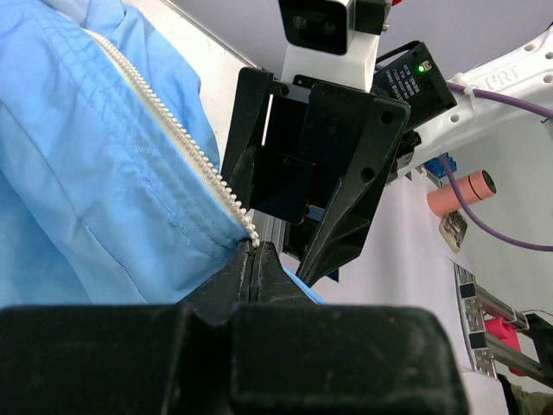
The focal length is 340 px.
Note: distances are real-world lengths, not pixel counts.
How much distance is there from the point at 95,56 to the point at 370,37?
15.2 centimetres

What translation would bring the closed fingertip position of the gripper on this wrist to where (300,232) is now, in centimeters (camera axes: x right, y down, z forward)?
(4.8, 1.3, 33.4)

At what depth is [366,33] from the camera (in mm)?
199

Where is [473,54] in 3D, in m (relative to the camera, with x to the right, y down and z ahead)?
(0.361, -0.279, 0.597)

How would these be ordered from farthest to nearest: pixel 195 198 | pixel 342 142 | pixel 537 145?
pixel 537 145, pixel 342 142, pixel 195 198

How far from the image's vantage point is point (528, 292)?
1.917 metres

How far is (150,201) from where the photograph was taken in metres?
0.150

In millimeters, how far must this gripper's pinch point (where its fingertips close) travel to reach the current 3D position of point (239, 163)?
79

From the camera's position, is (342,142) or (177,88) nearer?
(342,142)

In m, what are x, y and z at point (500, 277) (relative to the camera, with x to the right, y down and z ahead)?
(1.406, 0.403, 2.045)

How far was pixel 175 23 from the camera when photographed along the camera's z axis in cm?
51.3

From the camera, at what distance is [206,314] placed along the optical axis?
0.073 m

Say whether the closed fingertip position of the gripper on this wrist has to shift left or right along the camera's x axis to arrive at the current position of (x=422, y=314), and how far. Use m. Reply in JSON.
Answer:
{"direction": "right", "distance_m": 0.021}

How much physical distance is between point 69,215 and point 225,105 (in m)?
0.370

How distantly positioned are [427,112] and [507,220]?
2322mm

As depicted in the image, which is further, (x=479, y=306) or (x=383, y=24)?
(x=479, y=306)

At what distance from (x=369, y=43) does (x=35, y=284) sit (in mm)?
283

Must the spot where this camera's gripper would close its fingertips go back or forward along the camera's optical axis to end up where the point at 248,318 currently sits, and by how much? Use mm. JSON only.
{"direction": "back", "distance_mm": 115}

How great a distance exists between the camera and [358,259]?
0.564 metres

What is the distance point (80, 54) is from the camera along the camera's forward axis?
167mm

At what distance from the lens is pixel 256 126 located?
216mm

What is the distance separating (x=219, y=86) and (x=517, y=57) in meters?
0.373

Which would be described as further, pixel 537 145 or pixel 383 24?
pixel 537 145

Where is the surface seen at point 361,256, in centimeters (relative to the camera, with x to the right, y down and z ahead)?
(15.5, 7.7, 57.2)

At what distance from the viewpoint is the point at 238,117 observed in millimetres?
218

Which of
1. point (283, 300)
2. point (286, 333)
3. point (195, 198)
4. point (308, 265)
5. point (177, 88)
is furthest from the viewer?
point (177, 88)
